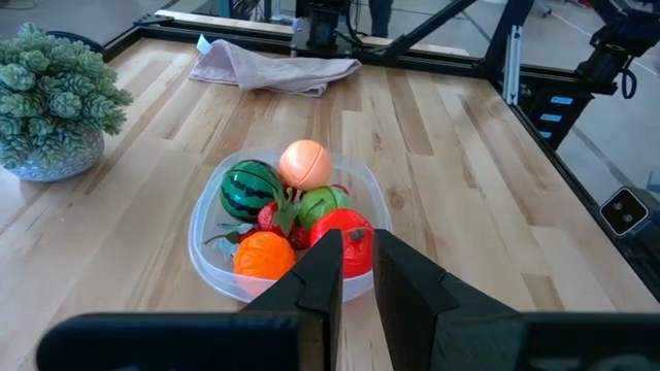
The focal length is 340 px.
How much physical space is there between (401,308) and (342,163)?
0.351m

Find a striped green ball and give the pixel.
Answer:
(250, 188)

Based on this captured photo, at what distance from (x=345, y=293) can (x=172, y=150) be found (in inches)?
11.76

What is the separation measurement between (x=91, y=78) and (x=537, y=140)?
614 mm

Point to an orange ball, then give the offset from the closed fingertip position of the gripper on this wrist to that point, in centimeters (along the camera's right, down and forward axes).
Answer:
[265,254], offset (-6.2, 3.2, 14.9)

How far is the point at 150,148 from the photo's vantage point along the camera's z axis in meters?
0.422

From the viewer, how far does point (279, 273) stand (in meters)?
0.255

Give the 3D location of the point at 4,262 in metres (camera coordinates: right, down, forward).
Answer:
(-0.283, 0.063, 0.285)

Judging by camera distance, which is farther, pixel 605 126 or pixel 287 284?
pixel 605 126

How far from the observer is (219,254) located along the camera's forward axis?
1.010 ft

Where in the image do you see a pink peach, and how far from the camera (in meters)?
[306,163], 0.313 meters

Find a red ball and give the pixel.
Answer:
(345, 239)

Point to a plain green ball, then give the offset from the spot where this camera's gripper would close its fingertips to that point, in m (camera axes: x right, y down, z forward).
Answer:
(325, 201), offset (-0.017, -0.008, 0.188)

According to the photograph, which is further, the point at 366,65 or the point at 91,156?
the point at 366,65

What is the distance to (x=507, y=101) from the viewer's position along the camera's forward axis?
0.650 metres

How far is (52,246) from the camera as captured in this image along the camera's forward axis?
0.301m

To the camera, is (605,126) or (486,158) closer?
(486,158)

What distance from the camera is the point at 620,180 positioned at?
6.697ft

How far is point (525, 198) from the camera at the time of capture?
42.8cm

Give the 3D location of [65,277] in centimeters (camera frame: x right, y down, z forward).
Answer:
(-22.7, 7.6, 28.0)

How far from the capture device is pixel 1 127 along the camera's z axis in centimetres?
28.3

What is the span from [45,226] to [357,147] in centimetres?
36.1
